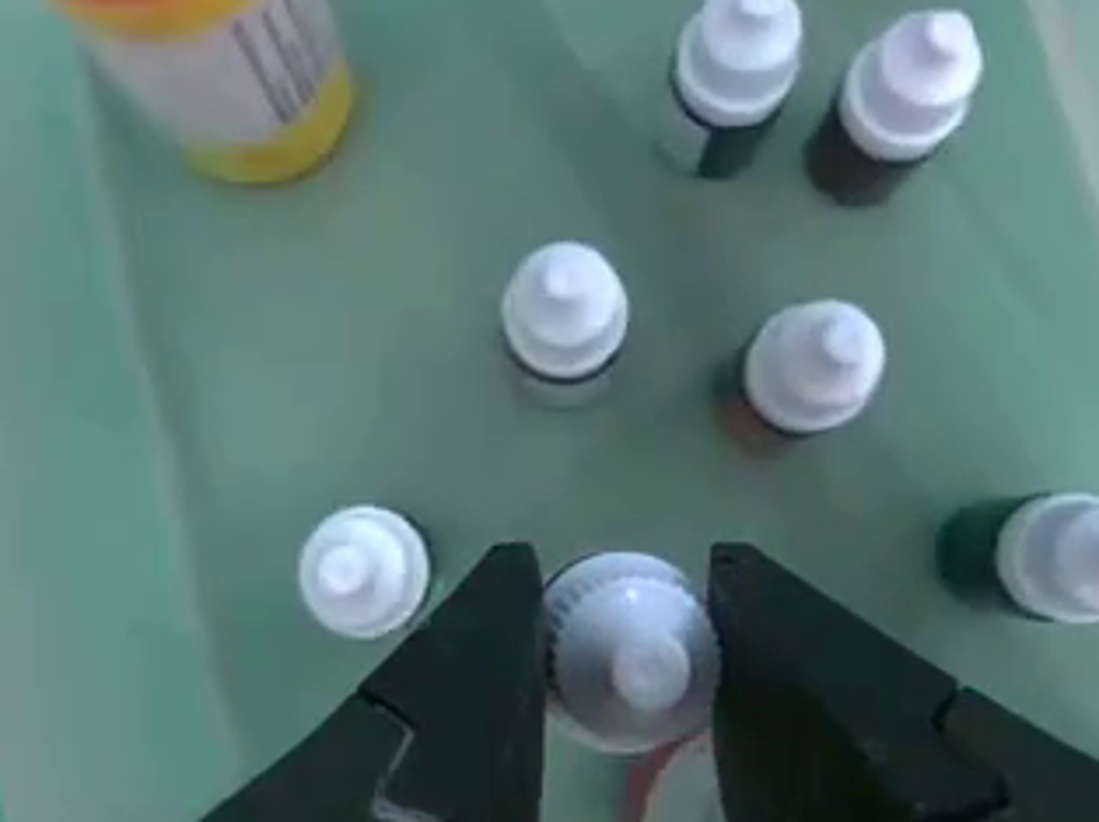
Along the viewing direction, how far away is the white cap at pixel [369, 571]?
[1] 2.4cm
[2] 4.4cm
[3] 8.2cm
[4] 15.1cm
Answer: 4
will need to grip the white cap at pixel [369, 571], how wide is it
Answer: 1.8cm
